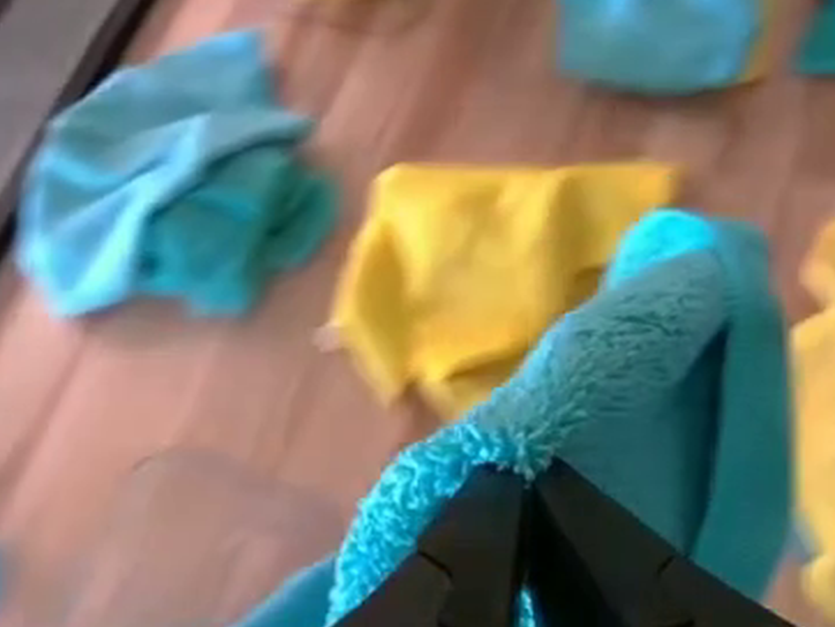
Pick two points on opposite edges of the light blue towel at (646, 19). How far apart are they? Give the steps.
Real span ≈ 12.9 cm
Edge pixels: (561, 19), (762, 19)
Span in pixels = 762 - 561 = 201 px
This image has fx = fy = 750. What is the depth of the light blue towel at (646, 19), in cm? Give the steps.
Depth = focal length × real span / span in pixels = 750 × 12.9 / 201 = 48.1 cm
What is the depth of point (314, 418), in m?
0.452
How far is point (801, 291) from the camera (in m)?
0.443
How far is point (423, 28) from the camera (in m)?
0.555
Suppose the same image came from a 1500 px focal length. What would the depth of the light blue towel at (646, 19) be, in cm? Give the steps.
Depth = focal length × real span / span in pixels = 1500 × 12.9 / 201 = 96.3 cm
